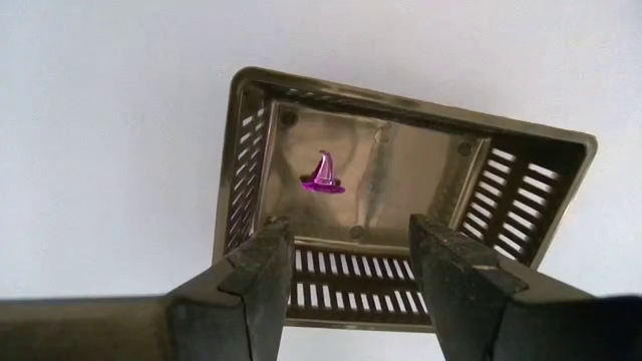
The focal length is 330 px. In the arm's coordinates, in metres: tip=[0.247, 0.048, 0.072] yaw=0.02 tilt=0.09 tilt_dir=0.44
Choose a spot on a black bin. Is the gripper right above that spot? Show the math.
Black bin: at (401, 192)
Going straight down, the gripper lands at: (328, 174)
Error right in the picture: about 0.043 m
Error up in the picture: about -0.013 m
Picture right, in the arm's axes = (cos(yaw), sin(yaw)) = (cos(0.02), sin(0.02)) = (1.000, 0.020)
Picture up, in the arm's axes = (-sin(yaw), cos(yaw)) = (-0.020, 1.000)
Move = error right * picture right + error up * picture up = 0.043 * (1.000, 0.020) + (-0.013) * (-0.020, 1.000) = (0.043, -0.012) m
Target = tip + move = (0.247, 0.048) + (0.043, -0.012) = (0.290, 0.036) m
Distance to move = sqrt(0.043^2 + (-0.012)^2) = 0.045 m
Lined up (within 0.02 m)? 0.045 >= 0.02, so no
